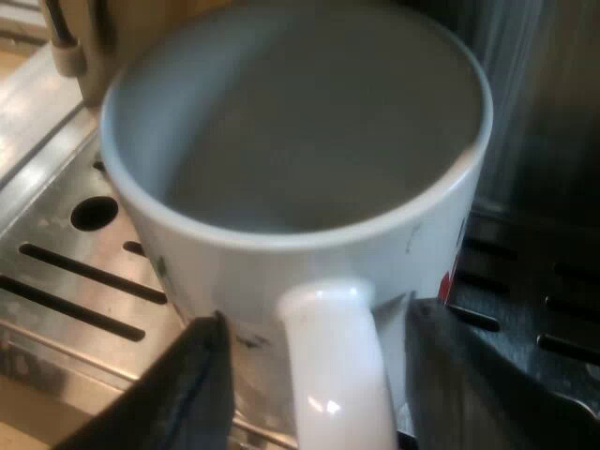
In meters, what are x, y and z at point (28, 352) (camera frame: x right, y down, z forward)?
(-0.095, 0.040, 0.196)

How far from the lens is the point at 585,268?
20.4 centimetres

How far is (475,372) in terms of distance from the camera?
0.090 meters

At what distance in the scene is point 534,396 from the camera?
0.082 m

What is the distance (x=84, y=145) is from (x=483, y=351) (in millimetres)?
218

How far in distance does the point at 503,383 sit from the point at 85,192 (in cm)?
20.0

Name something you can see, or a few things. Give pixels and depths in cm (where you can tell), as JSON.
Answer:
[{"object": "drip tray", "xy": [75, 272], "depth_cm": 21.6}, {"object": "mug", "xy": [300, 141]}]

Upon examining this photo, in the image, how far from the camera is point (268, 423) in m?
0.172

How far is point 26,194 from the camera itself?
245 mm

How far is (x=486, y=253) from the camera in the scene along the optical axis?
0.212 meters

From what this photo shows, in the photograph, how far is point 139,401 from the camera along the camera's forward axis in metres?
0.088

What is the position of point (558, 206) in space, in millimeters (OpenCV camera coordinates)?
(92, -10, 211)

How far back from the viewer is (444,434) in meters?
0.102

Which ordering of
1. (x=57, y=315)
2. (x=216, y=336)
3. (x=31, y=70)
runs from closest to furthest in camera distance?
1. (x=216, y=336)
2. (x=57, y=315)
3. (x=31, y=70)

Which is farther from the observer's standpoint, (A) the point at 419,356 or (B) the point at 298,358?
(A) the point at 419,356

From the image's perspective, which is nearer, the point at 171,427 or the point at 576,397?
the point at 171,427

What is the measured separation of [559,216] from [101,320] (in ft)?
0.557

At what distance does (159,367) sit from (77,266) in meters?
0.135
